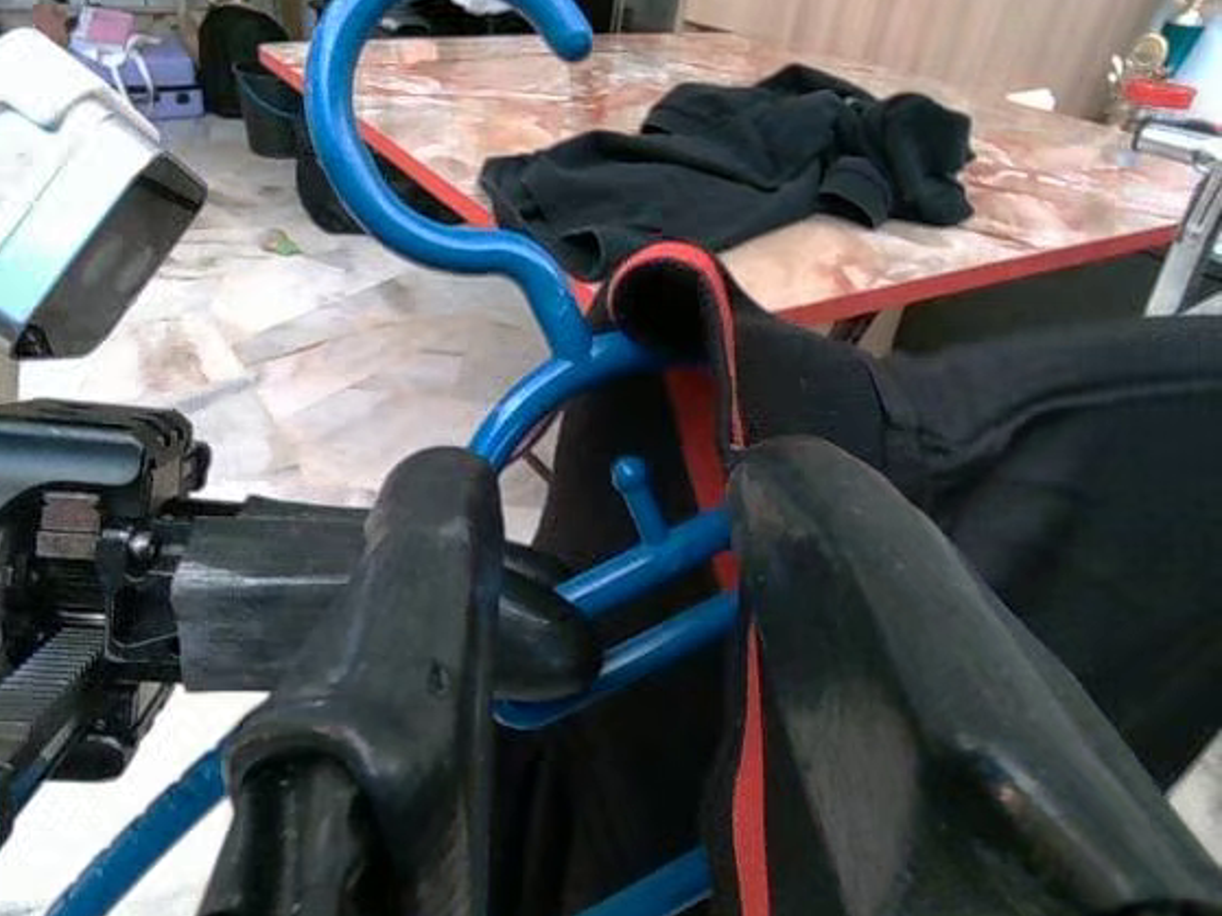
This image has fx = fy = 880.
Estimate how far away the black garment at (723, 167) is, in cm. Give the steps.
Physical span ≈ 39.0 cm
Endpoints: (494, 203), (969, 130)
Span in the image = √((969 - 494)² + (203 - 130)²) = 481 px
Depth = focal length × physical span / span in the image = 880 × 39.0 / 481 = 71.4 cm
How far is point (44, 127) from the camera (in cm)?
13.4
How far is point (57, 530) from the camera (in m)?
0.143
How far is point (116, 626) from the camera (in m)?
0.143
